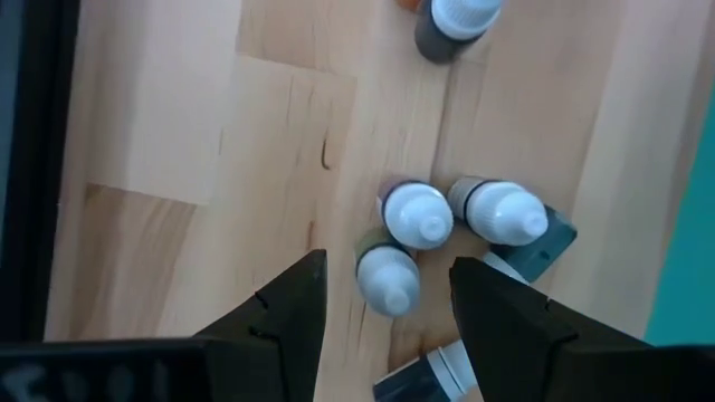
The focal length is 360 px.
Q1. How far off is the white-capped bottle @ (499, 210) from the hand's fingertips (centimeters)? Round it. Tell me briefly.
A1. 4 cm.

